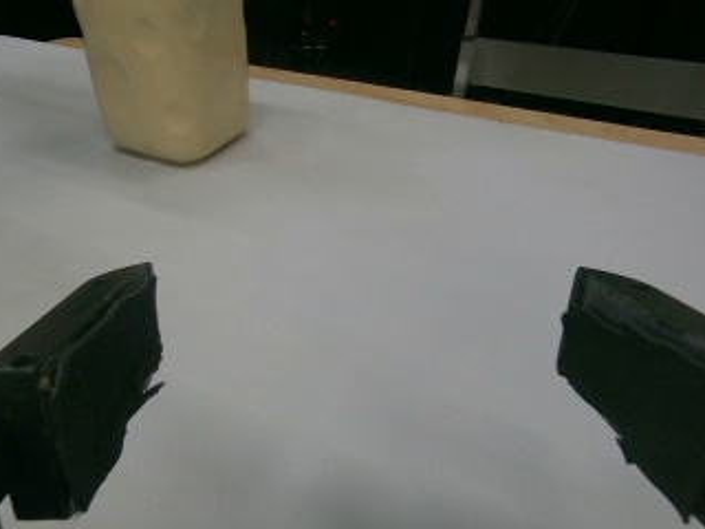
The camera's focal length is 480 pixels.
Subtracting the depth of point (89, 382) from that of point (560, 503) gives 8.9 cm.
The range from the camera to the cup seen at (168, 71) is 26.8 cm.
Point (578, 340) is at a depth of 9.2 cm.
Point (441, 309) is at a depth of 21.9 cm.
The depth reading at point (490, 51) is 157.3 cm.
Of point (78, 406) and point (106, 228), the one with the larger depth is point (106, 228).
